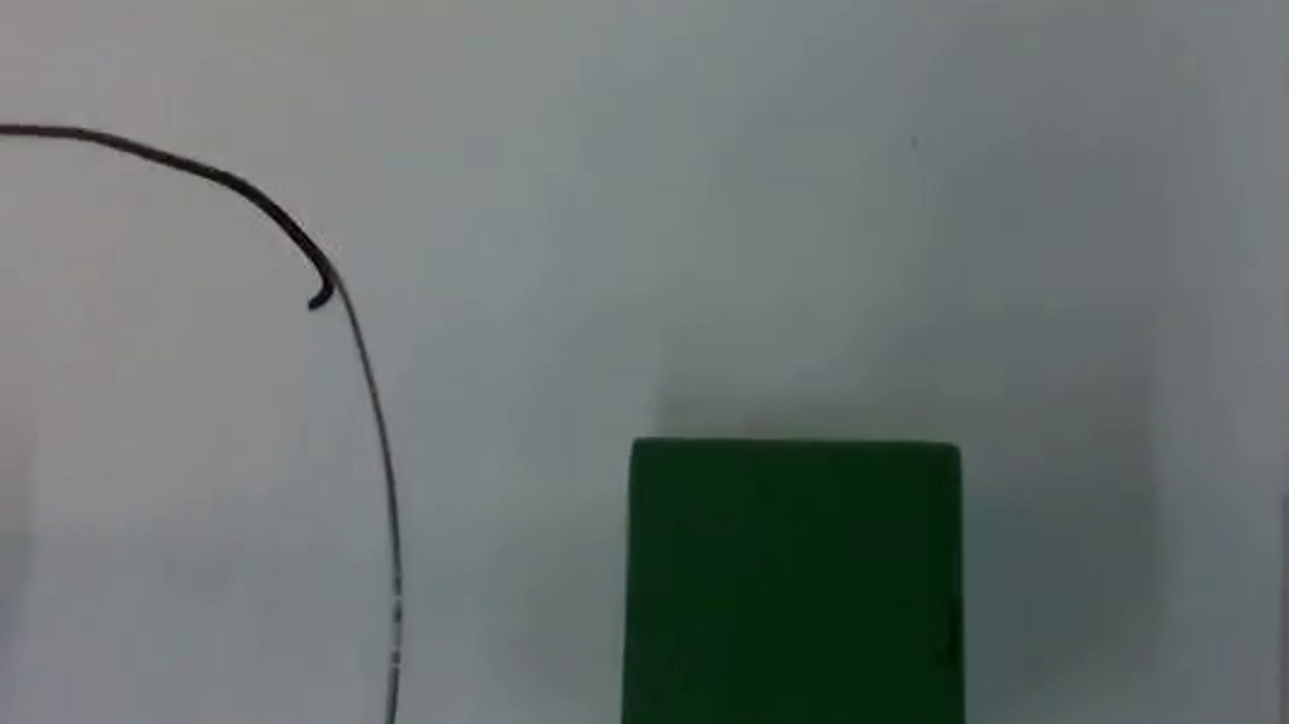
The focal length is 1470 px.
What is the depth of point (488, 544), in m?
0.27
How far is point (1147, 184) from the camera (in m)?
0.28
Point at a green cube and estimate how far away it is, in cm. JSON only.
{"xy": [790, 660], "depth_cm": 21.0}
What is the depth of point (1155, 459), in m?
0.27
